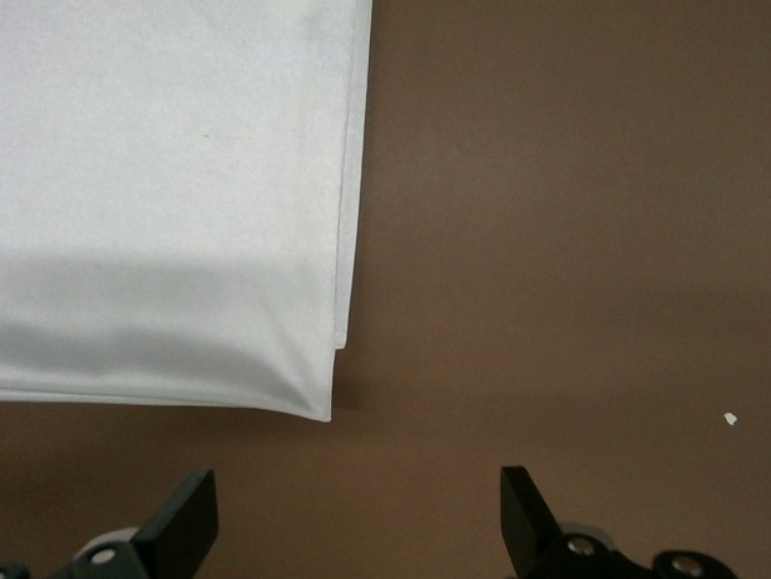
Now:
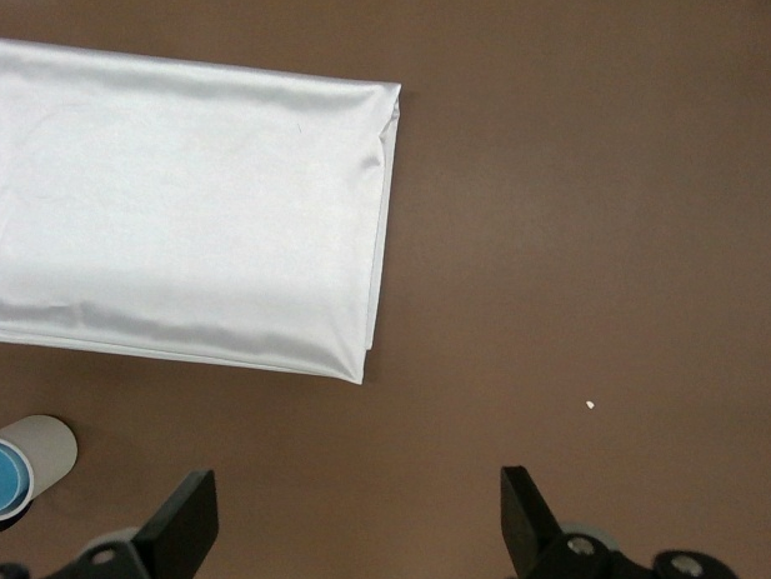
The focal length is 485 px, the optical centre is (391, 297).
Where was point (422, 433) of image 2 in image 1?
[446, 495]
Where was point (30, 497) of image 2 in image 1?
out of view
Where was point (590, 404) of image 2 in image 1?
[730, 418]
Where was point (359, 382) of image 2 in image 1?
[325, 416]
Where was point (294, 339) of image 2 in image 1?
[180, 337]
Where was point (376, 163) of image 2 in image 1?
out of view
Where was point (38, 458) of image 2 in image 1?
out of view
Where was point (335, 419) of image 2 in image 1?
[279, 486]
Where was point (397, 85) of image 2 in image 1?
out of view
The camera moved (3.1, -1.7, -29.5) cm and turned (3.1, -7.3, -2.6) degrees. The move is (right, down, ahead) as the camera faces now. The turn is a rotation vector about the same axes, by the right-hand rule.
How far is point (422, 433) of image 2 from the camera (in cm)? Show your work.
Match in image 1: (446, 495)
Lens distortion: small
Corrected for the turn = (446, 495) rotated by (-3.1, 7.3, 2.6) degrees = (502, 535)
Disparity in y = 535 − 433 = 102 px
Pixels from centre = 535 − 297 = 238 px
Depth = (focal length × move down − pixels from centre × move ahead) ÷ disparity = (485 × (-1.7) − 238 × (-29.5)) ÷ 102 = (-824.5 − (-7021)) ÷ 102 = 6196.5 ÷ 102 = 60.8 cm
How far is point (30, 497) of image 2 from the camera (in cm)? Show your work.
Match in image 1: out of view, so can't triangulate
Depth ≈ 52.8 cm
